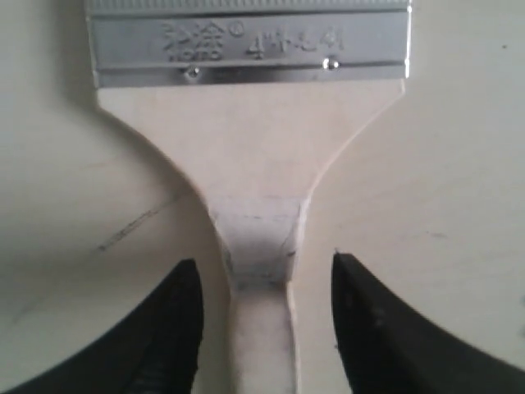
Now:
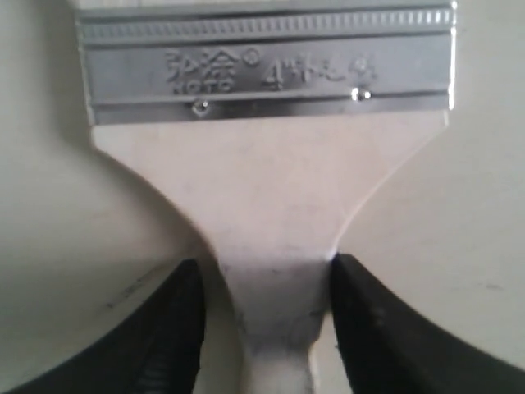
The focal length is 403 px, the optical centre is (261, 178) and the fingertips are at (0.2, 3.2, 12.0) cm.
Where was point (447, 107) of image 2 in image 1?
[404, 76]
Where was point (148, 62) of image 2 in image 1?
[146, 32]
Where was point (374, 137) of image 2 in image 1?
[340, 100]
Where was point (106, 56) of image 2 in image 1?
[110, 25]
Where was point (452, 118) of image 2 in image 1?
[408, 86]
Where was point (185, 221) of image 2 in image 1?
[178, 173]
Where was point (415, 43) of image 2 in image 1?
[377, 18]
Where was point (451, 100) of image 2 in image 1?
[407, 70]
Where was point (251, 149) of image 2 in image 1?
[236, 111]
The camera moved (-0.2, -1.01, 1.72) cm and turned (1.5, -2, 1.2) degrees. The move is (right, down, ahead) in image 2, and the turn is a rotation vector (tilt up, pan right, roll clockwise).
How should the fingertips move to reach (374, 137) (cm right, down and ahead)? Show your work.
Same point in image 1: (340, 100)
Lens distortion: small
Corrected for the turn = (340, 100) rotated by (-1.5, 2, -1.2) degrees = (353, 109)
Disparity in y = 109 - 137 = -28 px
Pixels from centre = 109 - 178 = -69 px
Depth = (focal length · move down - pixels from centre · move ahead) / disparity = (403 · (-1.01) - (-69) · 1.72) / (-28) = (-407.03 - (-118.68)) / (-28) = -288.35 / (-28) = 10.3 cm
Right of the camera = (x - centre x) · depth / focal length = (374 - 261) · 10.3 / 403 = 2.9 cm
Down from the camera = (y - centre y) · depth / focal length = (137 - 178) · 10.3 / 403 = -1.0 cm
From the fingertips = (right, down, depth) - fingertips = (2.9, -1.0, 10.3) - (0.2, 3.2, 12.0) = (2.7, -4.2, -1.7) cm
Between the fingers? no
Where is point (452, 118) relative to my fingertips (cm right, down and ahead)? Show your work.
Same point in image 1: (408, 86)
Lens distortion: small
Corrected for the turn = (408, 86) rotated by (-1.5, 2, -1.2) degrees = (421, 93)
Disparity in x = 421 - 452 = -31 px
Pixels from centre = 421 - 261 = 160 px
Depth = (focal length · move right - pixels from centre · move ahead) / disparity = (403 · (-0.2) - 160 · 1.72) / (-31) = (-80.6 - 275.2) / (-31) = -355.8 / (-31) = 11.5 cm
Right of the camera = (x - centre x) · depth / focal length = (452 - 261) · 11.5 / 403 = 5.5 cm
Down from the camera = (y - centre y) · depth / focal length = (118 - 178) · 11.5 / 403 = -1.7 cm
From the fingertips = (right, down, depth) - fingertips = (5.5, -1.7, 11.5) - (0.2, 3.2, 12.0) = (5.3, -4.9, -0.5) cm
Between the fingers? no
